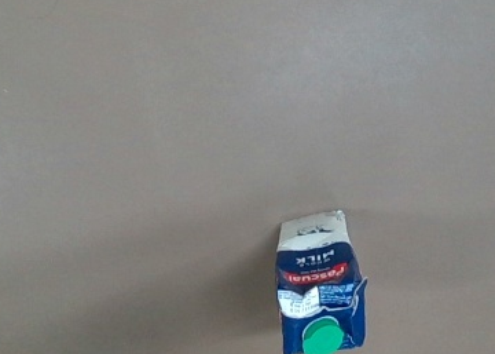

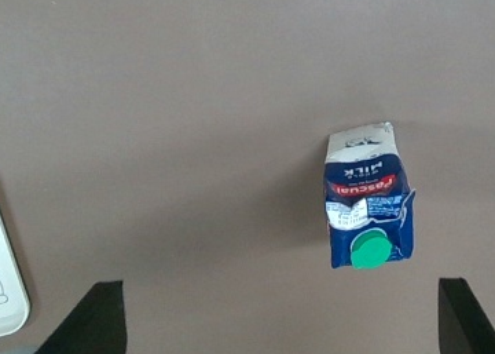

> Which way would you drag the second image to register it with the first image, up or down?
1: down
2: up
1: down
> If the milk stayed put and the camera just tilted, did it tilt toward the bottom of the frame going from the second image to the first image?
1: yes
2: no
2: no
